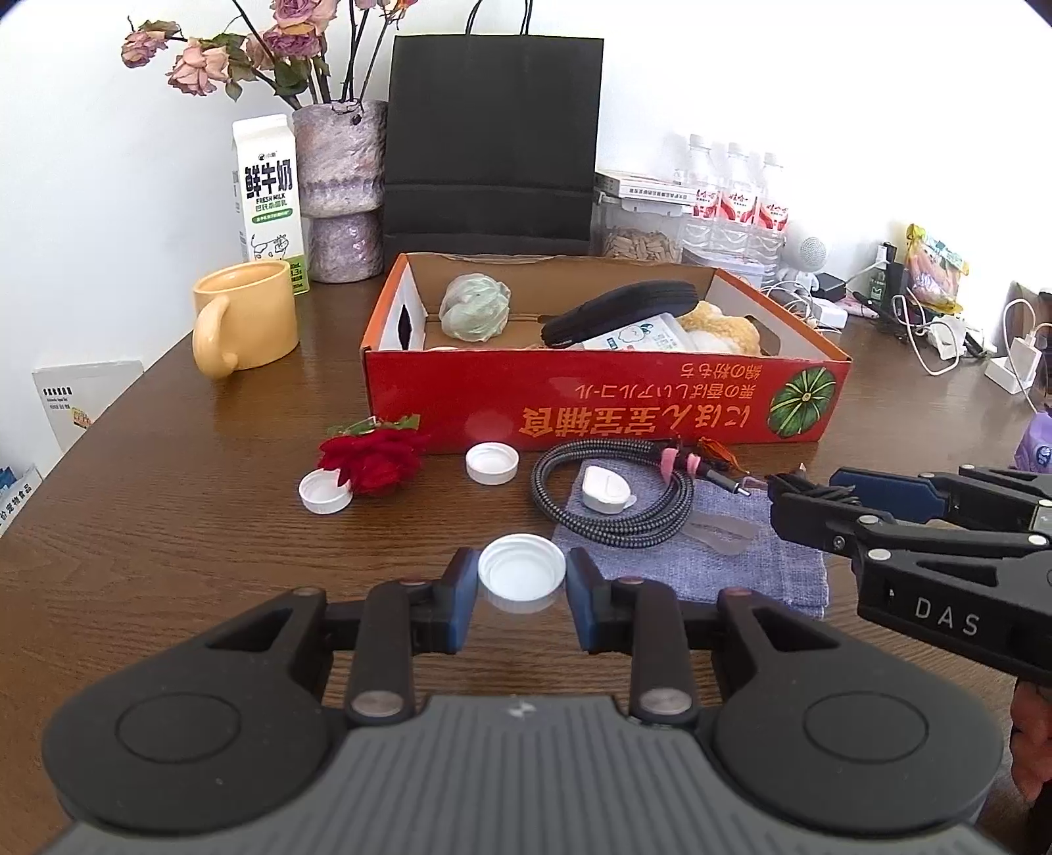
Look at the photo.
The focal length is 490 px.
### Moving leftward in the image from the black pouch, is the gripper heading toward or away from the red fabric rose at [373, 460]?
toward

### In a top-to-bottom list of what's in the photo, would the green-white ball be placed after the red fabric rose at [373, 460]?
no

### If a robot told to pick up whichever of the green-white ball or the yellow mug is on the left grabbed the wrong one, which did it grab?
the green-white ball

### Moving the yellow mug which way, right or left, would make it less off-centre in the picture?
right

### Sweeping your gaze from the left side of the picture, which of the red fabric rose at [373, 460] or the black pouch would you notice earlier?
the red fabric rose

### Towing the white bottle cap at [521, 571] and the red fabric rose at [373, 460] away from the lens together, is the white bottle cap at [521, 571] the trailing one?
yes

